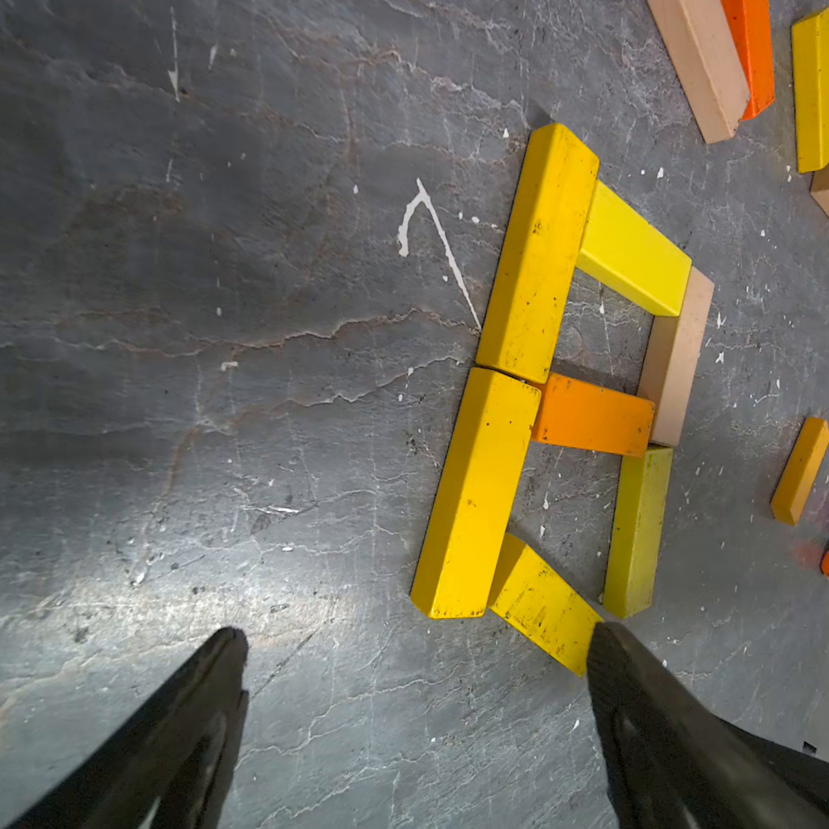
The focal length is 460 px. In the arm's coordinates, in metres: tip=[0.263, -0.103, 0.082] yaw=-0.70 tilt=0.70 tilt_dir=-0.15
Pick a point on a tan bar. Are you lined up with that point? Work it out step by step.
Tan bar: pixel (677, 358)
Spot straight below the gripper: (295, 537)
Gap right in the picture ≈ 0.205 m
Gap up in the picture ≈ 0.048 m
Picture right, in the arm's axes = (cos(yaw), sin(yaw)) = (cos(-0.70), sin(-0.70)) = (0.765, -0.644)
Picture up, in the arm's axes = (-sin(yaw), cos(yaw)) = (0.644, 0.765)
Move = gap right · picture right + gap up · picture up = 0.205 · (0.765, -0.644) + 0.048 · (0.644, 0.765) = (0.188, -0.095) m
New position = tip + move = (0.263, -0.103) + (0.188, -0.095) = (0.451, -0.198) m
Length of the move = √(0.188² + (-0.095)²) = 0.211 m
Lined up (within 0.02 m)? 0.211 ≥ 0.02, so no
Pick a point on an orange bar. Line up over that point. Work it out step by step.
Orange bar: pixel (591, 423)
Spot straight below the gripper: (295, 537)
Gap right in the picture ≈ 0.135 m
Gap up in the picture ≈ 0.022 m
Picture right, in the arm's axes = (cos(yaw), sin(yaw)) = (cos(-0.70), sin(-0.70)) = (0.765, -0.644)
Picture up, in the arm's axes = (-sin(yaw), cos(yaw)) = (0.644, 0.765)
Move = gap right · picture right + gap up · picture up = 0.135 · (0.765, -0.644) + 0.022 · (0.644, 0.765) = (0.117, -0.070) m
New position = tip + move = (0.263, -0.103) + (0.117, -0.070) = (0.380, -0.173) m
Length of the move = √(0.117² + (-0.070)²) = 0.136 m
Lined up before the move (within 0.02 m)? 0.136 ≥ 0.02, so no
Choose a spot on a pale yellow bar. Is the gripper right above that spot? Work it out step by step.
Pale yellow bar: pixel (633, 258)
Spot straight below the gripper: (295, 537)
Gap right in the picture ≈ 0.156 m
Gap up in the picture ≈ 0.092 m
Picture right, in the arm's axes = (cos(yaw), sin(yaw)) = (cos(-0.70), sin(-0.70)) = (0.765, -0.644)
Picture up, in the arm's axes = (-sin(yaw), cos(yaw)) = (0.644, 0.765)
Move = gap right · picture right + gap up · picture up = 0.156 · (0.765, -0.644) + 0.092 · (0.644, 0.765) = (0.179, -0.030) m
New position = tip + move = (0.263, -0.103) + (0.179, -0.030) = (0.442, -0.133) m
Length of the move = √(0.179² + (-0.030)²) = 0.181 m
Lined up (within 0.02 m)? 0.181 ≥ 0.02, so no
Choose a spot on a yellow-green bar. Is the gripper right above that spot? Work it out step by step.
Yellow-green bar: pixel (638, 531)
Spot straight below the gripper: (295, 537)
Gap right in the picture ≈ 0.183 m
Gap up in the picture ≈ -0.038 m
Picture right, in the arm's axes = (cos(yaw), sin(yaw)) = (cos(-0.70), sin(-0.70)) = (0.765, -0.644)
Picture up, in the arm's axes = (-sin(yaw), cos(yaw)) = (0.644, 0.765)
Move = gap right · picture right + gap up · picture up = 0.183 · (0.765, -0.644) + (-0.038) · (0.644, 0.765) = (0.116, -0.147) m
New position = tip + move = (0.263, -0.103) + (0.116, -0.147) = (0.379, -0.250) m
Length of the move = √(0.116² + (-0.147)²) = 0.187 m
Lined up (within 0.02 m)? 0.187 ≥ 0.02, so no
